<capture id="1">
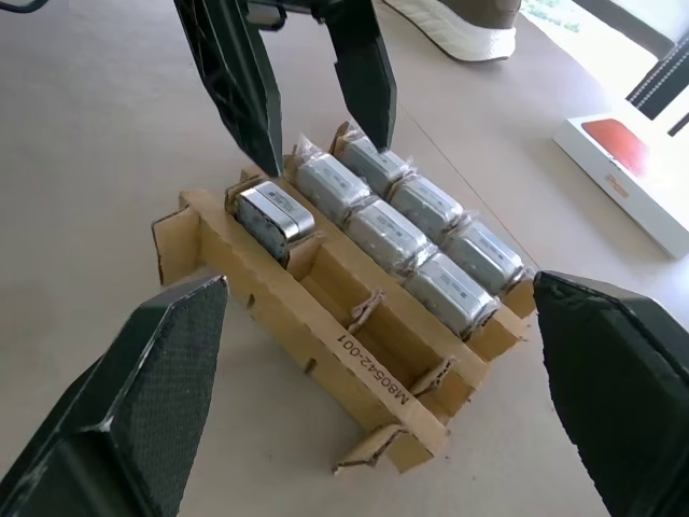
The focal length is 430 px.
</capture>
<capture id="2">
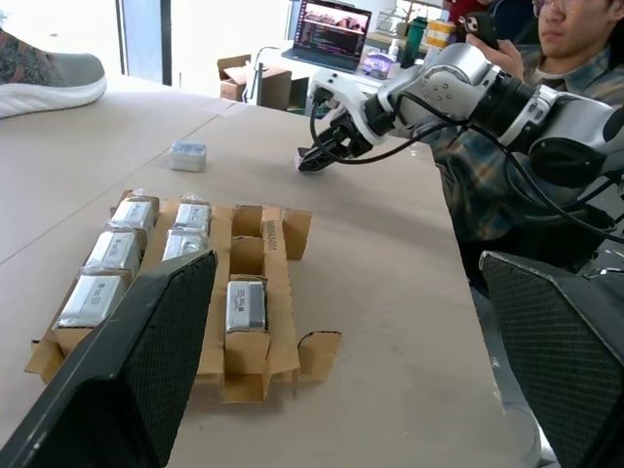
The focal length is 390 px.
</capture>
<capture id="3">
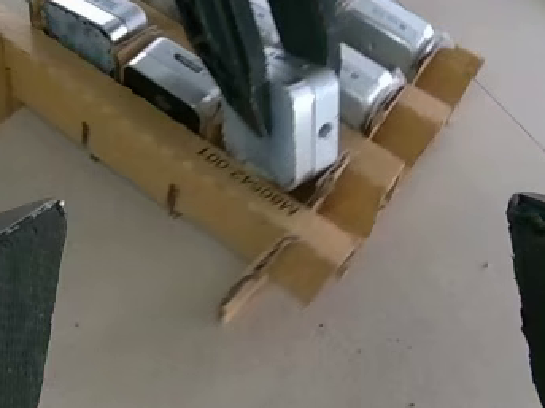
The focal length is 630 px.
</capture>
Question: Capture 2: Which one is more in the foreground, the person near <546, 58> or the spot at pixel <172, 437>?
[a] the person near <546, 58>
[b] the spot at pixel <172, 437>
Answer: b

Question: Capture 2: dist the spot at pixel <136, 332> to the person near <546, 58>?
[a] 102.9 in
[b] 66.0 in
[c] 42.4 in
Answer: c

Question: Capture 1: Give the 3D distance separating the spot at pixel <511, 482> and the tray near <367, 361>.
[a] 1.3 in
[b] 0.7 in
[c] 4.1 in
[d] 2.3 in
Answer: c

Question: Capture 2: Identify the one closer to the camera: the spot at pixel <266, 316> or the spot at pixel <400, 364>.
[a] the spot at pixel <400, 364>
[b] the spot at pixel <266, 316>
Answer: b

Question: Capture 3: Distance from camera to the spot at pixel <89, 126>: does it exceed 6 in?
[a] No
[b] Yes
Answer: b

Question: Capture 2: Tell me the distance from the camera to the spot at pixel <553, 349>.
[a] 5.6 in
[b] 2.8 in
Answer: b

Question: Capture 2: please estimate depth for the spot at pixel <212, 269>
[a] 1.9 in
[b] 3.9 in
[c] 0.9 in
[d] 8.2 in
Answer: b

